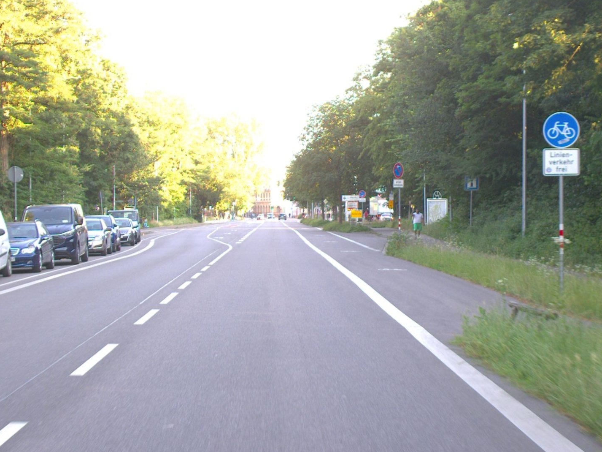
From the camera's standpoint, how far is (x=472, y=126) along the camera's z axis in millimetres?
66485

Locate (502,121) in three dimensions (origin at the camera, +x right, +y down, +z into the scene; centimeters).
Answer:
(862, -444, 6206)

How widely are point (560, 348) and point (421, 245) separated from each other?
35000mm

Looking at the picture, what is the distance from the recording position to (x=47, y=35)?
77762mm

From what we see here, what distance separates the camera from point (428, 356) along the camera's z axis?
14.5m

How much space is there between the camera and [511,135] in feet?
199

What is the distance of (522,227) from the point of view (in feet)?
175

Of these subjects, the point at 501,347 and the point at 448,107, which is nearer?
the point at 501,347

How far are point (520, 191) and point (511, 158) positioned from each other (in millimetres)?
1487

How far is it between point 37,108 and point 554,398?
222ft

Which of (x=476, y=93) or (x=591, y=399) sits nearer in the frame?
(x=591, y=399)

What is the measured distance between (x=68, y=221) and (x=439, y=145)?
35.0 m

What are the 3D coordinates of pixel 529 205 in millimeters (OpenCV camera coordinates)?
(9336, -849, 59059)

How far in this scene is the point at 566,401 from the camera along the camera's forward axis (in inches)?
436

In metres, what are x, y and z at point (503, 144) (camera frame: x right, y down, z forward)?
(8.61, -3.44, 61.67)

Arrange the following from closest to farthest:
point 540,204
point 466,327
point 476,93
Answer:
1. point 466,327
2. point 540,204
3. point 476,93

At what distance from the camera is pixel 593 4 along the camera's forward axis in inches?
1690

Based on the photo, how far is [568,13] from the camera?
131ft

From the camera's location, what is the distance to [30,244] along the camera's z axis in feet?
130

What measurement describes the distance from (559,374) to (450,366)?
2042mm

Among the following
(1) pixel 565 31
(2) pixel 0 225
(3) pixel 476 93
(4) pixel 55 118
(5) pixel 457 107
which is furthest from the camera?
(4) pixel 55 118

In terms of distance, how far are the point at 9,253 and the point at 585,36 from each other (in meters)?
16.2

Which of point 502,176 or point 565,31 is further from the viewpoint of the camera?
point 502,176
